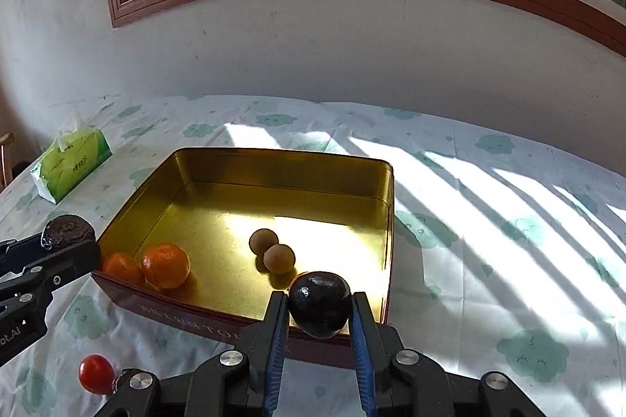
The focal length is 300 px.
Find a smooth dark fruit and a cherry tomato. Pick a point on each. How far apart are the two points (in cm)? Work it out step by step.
Smooth dark fruit: at (320, 297), depth ≈ 10.8 cm
Cherry tomato: at (95, 371), depth ≈ 15.1 cm
Gap in the image plane ≈ 17.8 cm
Depth gap = 15.1 - 10.8 = 4.3 cm
Distance = √(gap in the image plane² + depth gap²) = √(17.8² + 4.3²) = 18.3 cm
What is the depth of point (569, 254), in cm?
23.8
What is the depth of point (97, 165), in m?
0.39
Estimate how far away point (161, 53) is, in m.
0.66
